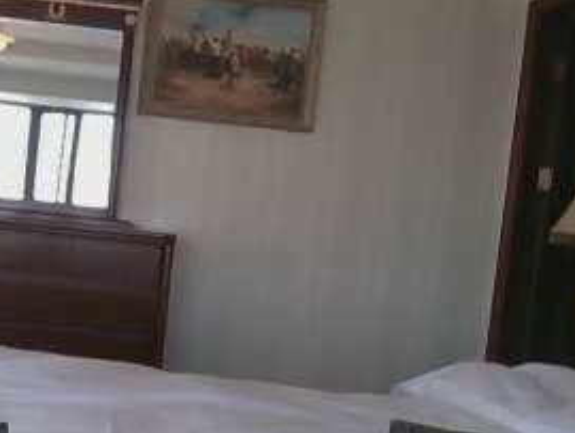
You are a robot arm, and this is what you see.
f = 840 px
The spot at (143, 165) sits 3.75 m from the camera.
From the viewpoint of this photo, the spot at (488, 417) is 1.79 m away.
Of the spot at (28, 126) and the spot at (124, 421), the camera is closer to the spot at (124, 421).
